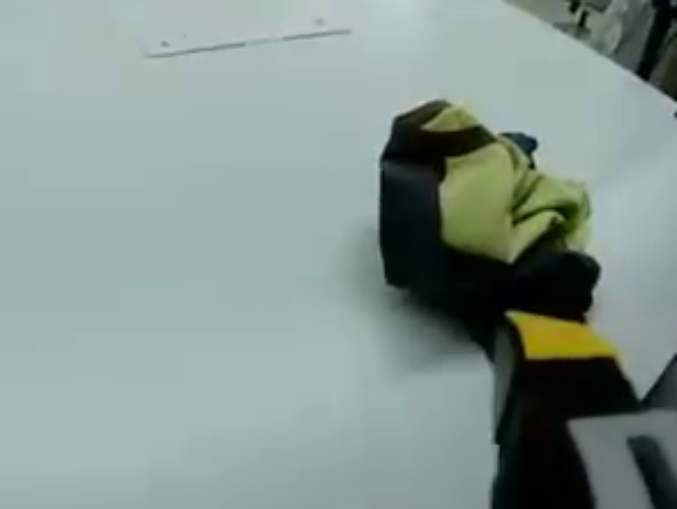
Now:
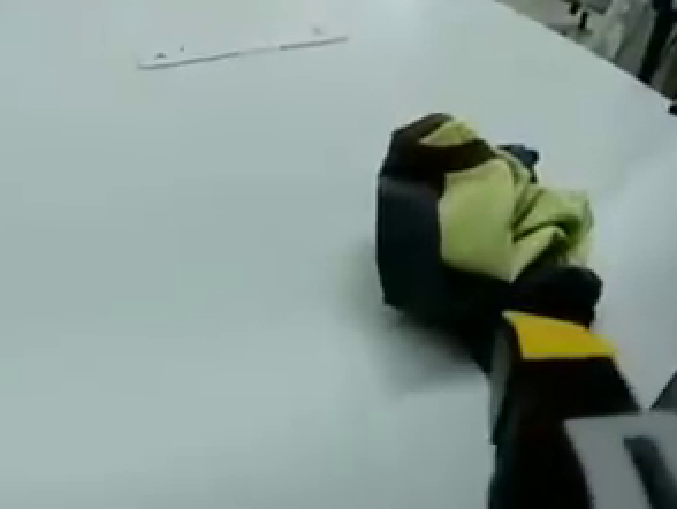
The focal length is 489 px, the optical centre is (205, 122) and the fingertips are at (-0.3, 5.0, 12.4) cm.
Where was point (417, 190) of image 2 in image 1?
[420, 173]
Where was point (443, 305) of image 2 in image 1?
[445, 284]
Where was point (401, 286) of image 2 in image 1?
[404, 267]
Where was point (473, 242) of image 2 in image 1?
[473, 225]
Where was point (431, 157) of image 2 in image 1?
[433, 142]
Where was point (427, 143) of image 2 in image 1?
[428, 129]
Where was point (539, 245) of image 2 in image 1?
[538, 229]
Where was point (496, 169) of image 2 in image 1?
[495, 153]
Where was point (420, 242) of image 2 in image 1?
[422, 224]
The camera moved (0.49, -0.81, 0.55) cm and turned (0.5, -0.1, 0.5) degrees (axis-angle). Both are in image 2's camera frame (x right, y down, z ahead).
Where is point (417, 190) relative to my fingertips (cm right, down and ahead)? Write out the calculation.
Same point in image 1: (420, 173)
Lens distortion: large, but it has little effect on this depth
Without the rotation = (420, 173) rotated by (-0.5, 0.1, -0.5) degrees = (422, 175)
Shift in y = 175 - 190 = -15 px
Pixels from centre = 175 - 122 = 53 px
Depth = (focal length × move down - pixels from centre × move ahead) / shift = (489 × (-0.81) - 53 × 0.55) / (-15) = (-396.09 - 29.15) / (-15) = -425.24 / (-15) = 28.3 cm
Right of the camera ≈ 13.3 cm
Down from the camera ≈ 4.2 cm
Offset = (right, down, depth) - fingertips = (13.3, 4.2, 28.3) - (-0.3, 5.0, 12.4) = (13.6, -0.8, 15.9) cm
Between the fingers? no
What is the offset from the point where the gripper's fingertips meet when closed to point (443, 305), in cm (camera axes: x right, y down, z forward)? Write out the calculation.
Same point in image 1: (445, 284)
Lens distortion: too large to triangulate
Depth ≈ 24.6 cm
Right of the camera ≈ 13.8 cm
Down from the camera ≈ 10.6 cm
Offset = (right, down, depth) - fingertips = (13.8, 10.6, 24.6) - (-0.3, 5.0, 12.4) = (14.1, 5.6, 12.2) cm
Between the fingers? no
